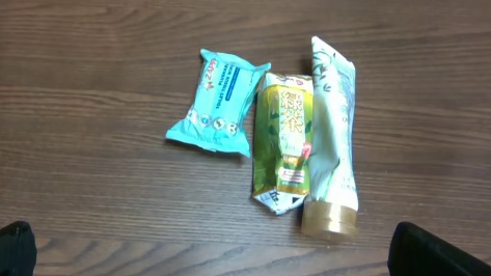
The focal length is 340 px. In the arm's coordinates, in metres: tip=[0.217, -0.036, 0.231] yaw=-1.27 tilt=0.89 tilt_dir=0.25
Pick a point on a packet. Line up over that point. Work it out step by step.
Packet: pixel (209, 130)
Where the gripper would land: (188, 266)
Error right in the image ≈ 0.017 m
Error up in the image ≈ 0.127 m
Image right, in the arm's axes = (cos(yaw), sin(yaw)) = (cos(-1.27), sin(-1.27)) = (0.296, -0.955)
Image up, in the arm's axes = (-sin(yaw), cos(yaw)) = (0.955, 0.296)
Move = error right × image right + error up × image up = 0.017 × (0.296, -0.955) + 0.127 × (0.955, 0.296) = (0.126, 0.021) m
New position = tip + move = (0.217, -0.036) + (0.126, 0.021) = (0.343, -0.015) m
Length of the move = √(0.126² + 0.021²) = 0.128 m
Lined up already (within 0.02 m)? 0.128 ≥ 0.02, so no
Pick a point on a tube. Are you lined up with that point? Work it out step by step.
Tube: pixel (331, 200)
Where the gripper would land: (188, 266)
Error right in the image ≈ 0.126 m
Error up in the image ≈ 0.053 m
Image right, in the arm's axes = (cos(yaw), sin(yaw)) = (cos(-1.27), sin(-1.27)) = (0.296, -0.955)
Image up, in the arm's axes = (-sin(yaw), cos(yaw)) = (0.955, 0.296)
Move = error right × image right + error up × image up = 0.126 × (0.296, -0.955) + 0.053 × (0.955, 0.296) = (0.088, -0.105) m
New position = tip + move = (0.217, -0.036) + (0.088, -0.105) = (0.305, -0.141) m
Length of the move = √(0.088² + (-0.105)²) = 0.137 m
Lined up (within 0.02 m)? 0.137 ≥ 0.02, so no
